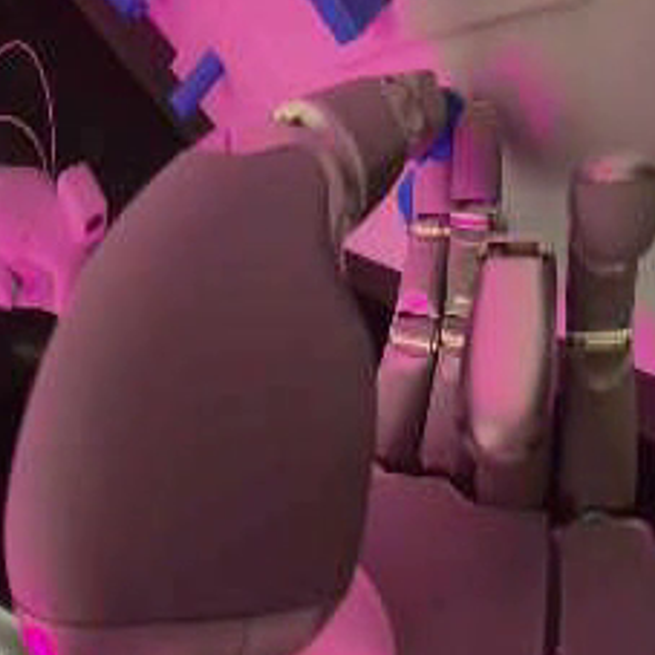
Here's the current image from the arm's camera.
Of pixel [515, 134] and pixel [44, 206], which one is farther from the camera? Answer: pixel [44, 206]
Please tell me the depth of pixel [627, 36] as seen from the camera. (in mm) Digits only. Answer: 63
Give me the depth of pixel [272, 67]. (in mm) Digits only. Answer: 194
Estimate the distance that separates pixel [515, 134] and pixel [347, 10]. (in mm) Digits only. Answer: 64
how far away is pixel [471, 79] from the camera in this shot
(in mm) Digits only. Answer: 109
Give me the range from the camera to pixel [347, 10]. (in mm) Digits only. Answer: 94
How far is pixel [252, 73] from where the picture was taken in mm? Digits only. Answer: 217
